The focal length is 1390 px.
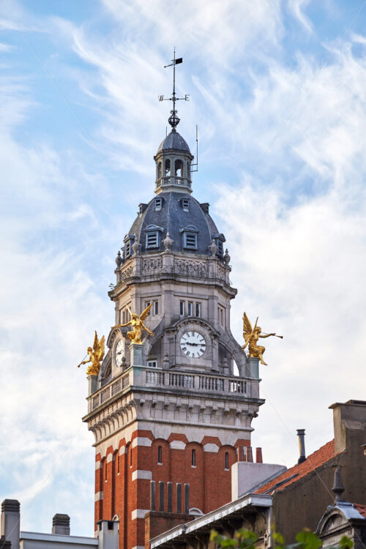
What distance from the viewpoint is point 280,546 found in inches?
953

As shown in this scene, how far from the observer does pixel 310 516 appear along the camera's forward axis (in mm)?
48000

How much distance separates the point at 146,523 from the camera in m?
63.9

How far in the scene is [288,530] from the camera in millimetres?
48500

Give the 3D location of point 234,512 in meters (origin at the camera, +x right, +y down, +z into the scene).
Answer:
(1.91, 8.82, 51.38)

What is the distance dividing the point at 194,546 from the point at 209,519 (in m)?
3.05

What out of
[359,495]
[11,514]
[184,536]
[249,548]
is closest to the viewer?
[249,548]

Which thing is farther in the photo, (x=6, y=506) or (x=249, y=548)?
(x=6, y=506)

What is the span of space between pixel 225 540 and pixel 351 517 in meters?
18.3

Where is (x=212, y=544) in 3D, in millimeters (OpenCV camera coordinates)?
(1161, 10562, 54312)

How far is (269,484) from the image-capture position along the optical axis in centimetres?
5750

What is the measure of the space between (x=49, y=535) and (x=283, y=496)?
21.1m

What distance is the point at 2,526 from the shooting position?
67.6 meters

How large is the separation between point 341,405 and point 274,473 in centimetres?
1142

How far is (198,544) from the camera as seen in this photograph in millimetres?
55656

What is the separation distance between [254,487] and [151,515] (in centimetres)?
567

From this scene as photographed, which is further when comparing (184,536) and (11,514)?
(11,514)

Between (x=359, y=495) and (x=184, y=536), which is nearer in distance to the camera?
(x=359, y=495)

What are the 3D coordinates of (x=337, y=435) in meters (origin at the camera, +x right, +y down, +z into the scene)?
(5.58, 5.82, 50.25)

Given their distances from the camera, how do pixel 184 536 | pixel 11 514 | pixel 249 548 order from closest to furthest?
pixel 249 548 → pixel 184 536 → pixel 11 514

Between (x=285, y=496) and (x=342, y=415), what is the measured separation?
141 inches

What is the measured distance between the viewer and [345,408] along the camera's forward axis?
4991 centimetres

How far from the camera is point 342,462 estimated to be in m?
48.7
